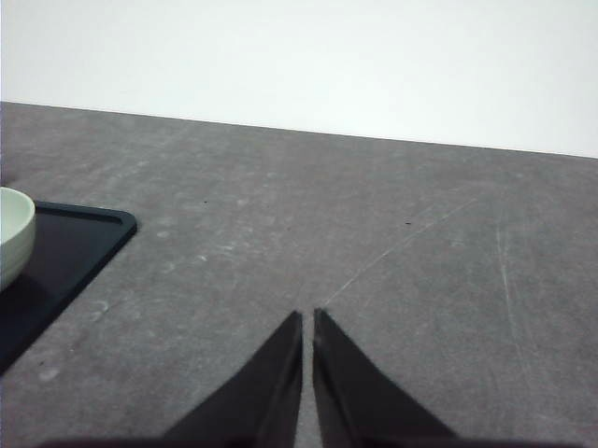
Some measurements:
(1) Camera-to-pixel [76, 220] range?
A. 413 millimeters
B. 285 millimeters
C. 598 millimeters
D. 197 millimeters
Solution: A
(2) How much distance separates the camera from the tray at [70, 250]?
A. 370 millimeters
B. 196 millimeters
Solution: A
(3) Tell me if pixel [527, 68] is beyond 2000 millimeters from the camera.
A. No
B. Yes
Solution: A
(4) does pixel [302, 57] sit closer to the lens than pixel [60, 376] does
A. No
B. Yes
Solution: A
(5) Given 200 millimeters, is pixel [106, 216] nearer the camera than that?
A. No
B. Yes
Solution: A
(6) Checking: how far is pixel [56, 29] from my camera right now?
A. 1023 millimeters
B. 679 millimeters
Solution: B
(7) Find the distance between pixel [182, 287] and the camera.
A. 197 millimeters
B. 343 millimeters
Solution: B
